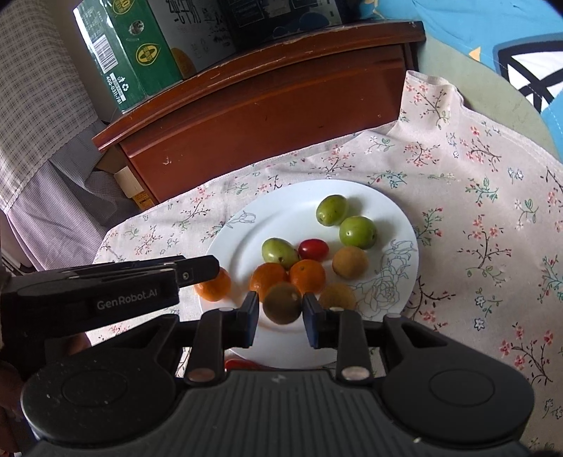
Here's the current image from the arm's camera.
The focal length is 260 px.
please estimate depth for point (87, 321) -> Approx. 84 mm.
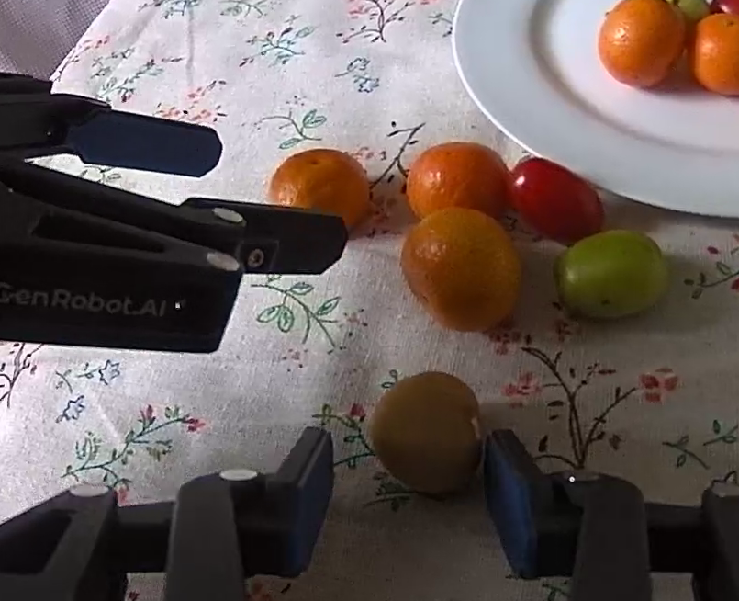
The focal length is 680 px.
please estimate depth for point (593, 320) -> Approx. 185 mm.
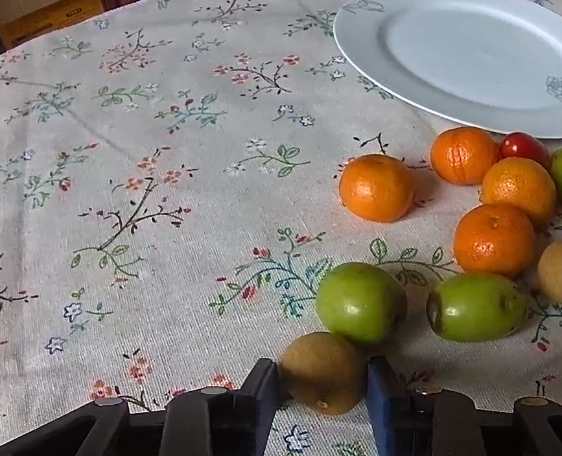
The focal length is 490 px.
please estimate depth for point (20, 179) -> Approx. 251 mm.
